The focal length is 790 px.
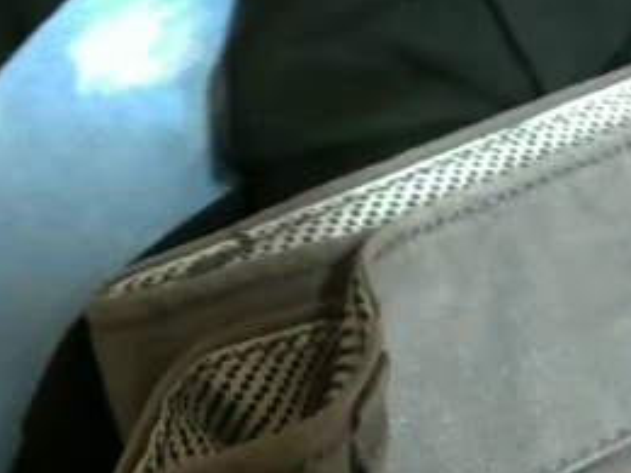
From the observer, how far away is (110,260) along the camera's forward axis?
10.4cm

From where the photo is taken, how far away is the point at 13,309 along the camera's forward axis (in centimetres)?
9.9

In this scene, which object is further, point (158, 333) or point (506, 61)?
point (506, 61)

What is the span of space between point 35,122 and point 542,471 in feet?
0.270

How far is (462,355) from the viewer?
10.5 centimetres

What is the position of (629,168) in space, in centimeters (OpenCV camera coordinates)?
(4.6, -1.0, 11.7)

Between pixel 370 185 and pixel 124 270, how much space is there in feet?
0.110

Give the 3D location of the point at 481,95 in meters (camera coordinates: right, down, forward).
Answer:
(0.024, -0.020, 0.114)

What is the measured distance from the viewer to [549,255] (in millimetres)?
111

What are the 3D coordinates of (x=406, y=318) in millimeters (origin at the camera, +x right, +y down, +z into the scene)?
(12, 11, 103)

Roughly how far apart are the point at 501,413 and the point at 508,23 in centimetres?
5.7

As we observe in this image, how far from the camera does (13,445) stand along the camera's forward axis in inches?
3.81

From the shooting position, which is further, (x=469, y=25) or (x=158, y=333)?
(x=469, y=25)

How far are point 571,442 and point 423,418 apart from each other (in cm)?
2.2

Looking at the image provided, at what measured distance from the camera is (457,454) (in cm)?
10.3

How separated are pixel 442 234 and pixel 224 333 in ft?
0.106

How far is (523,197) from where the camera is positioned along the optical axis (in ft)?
0.362

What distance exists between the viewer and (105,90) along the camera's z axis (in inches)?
4.19

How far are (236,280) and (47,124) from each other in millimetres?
33

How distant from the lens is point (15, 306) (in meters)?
0.099
